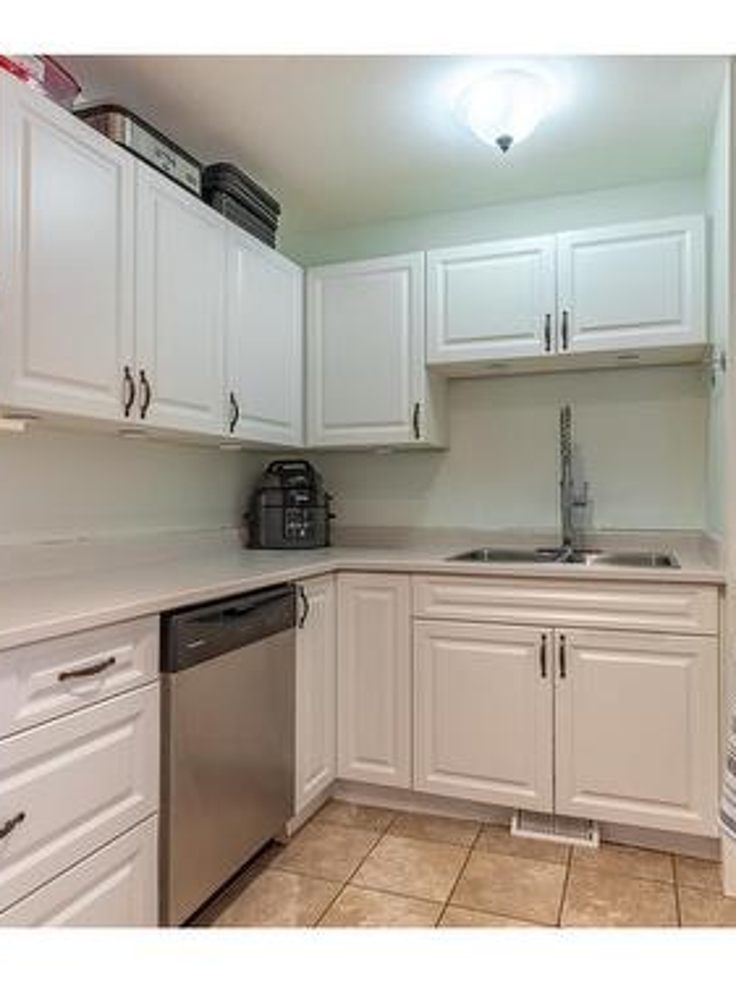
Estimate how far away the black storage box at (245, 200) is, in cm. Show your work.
Edge pixels: (202, 170), (278, 227)
Actual size ≈ 33.7 cm
Size in the image = √((278 − 202)² + (227 − 170)²) = 95 px
Focal length ≈ 620 px
Distance from the camera = focal length × actual size ÷ size in the image = 620 × 33.7 ÷ 95 = 219.9 cm
